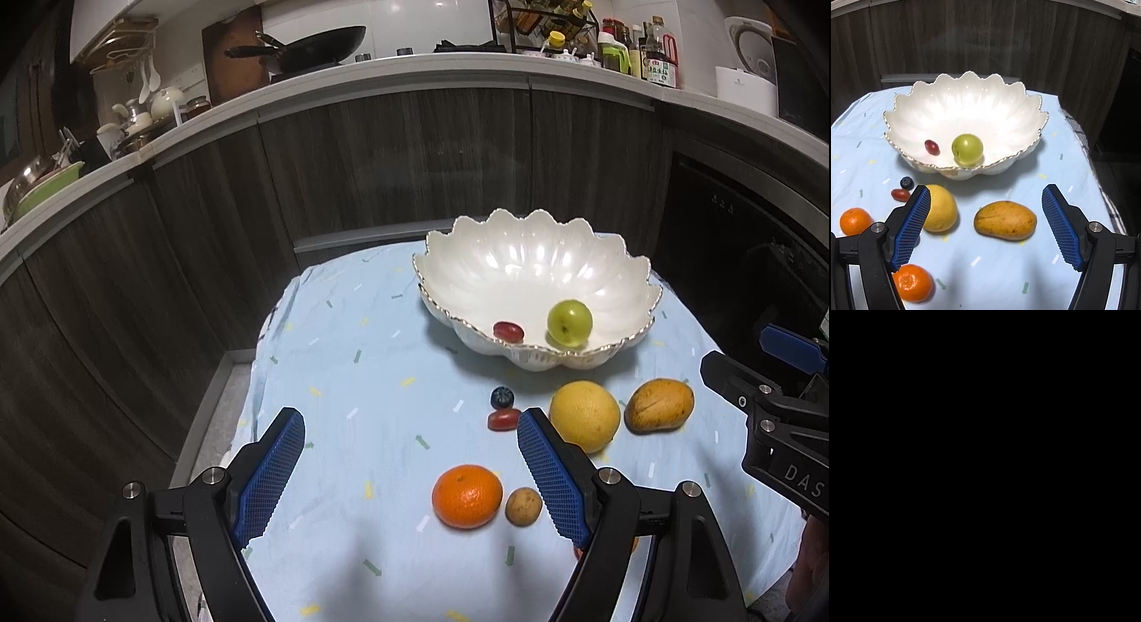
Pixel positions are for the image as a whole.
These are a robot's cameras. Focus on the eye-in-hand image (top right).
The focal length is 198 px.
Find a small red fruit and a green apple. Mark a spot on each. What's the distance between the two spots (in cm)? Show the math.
Small red fruit: at (931, 147), depth ≈ 31.9 cm
Green apple: at (967, 149), depth ≈ 28.4 cm
Gap across the image ≈ 6.3 cm
Depth gap = 31.9 − 28.4 = 3.5 cm
Straight-line distance = √(gap across the image² + depth gap²) = √(6.3² + 3.5²) = 7.2 cm
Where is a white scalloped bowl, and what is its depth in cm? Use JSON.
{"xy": [964, 104], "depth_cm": 43.5}
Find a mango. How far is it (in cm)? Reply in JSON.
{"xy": [1005, 220], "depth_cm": 21.1}
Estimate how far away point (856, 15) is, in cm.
55.4
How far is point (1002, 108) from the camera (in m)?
0.415
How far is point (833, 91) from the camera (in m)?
0.791
